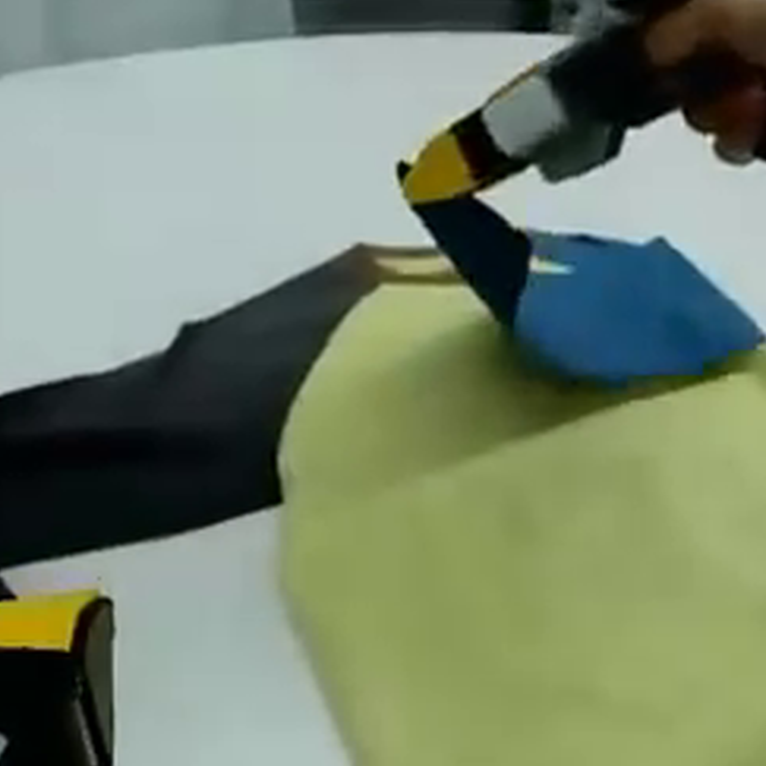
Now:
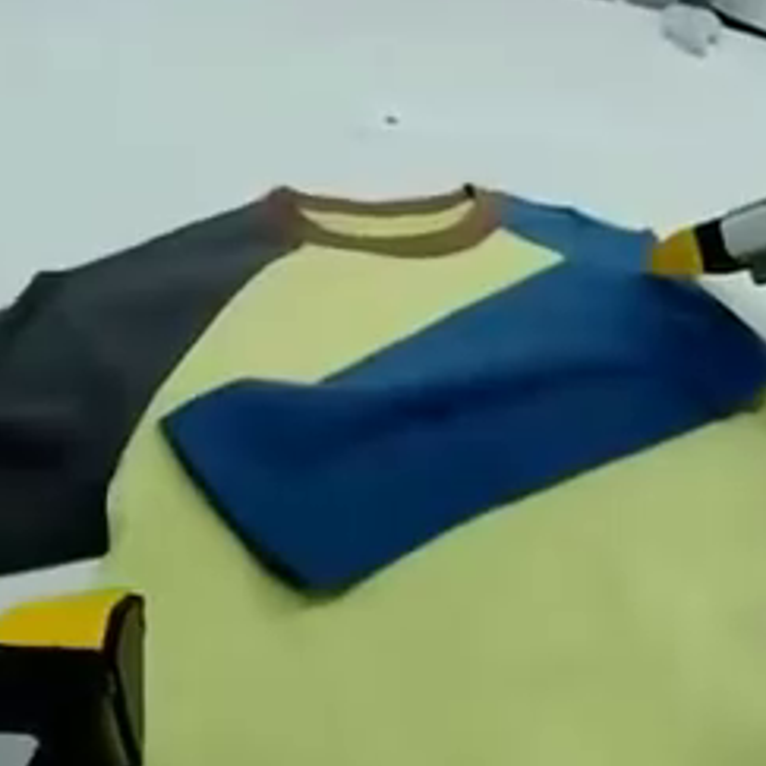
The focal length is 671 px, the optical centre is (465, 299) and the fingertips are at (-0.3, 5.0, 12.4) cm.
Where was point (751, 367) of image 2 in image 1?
[730, 335]
